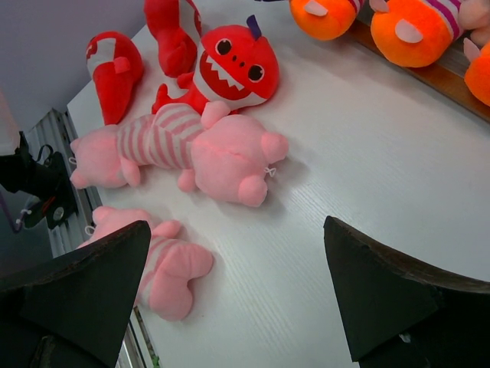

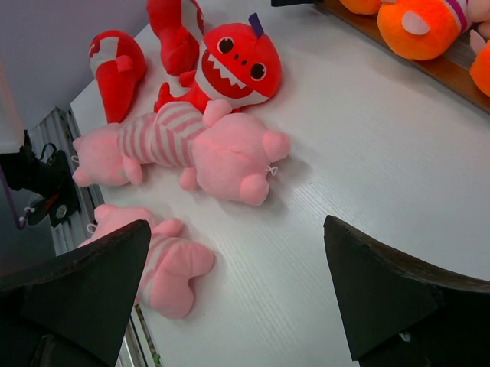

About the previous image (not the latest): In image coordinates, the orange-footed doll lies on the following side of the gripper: right.
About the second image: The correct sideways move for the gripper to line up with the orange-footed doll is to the right.
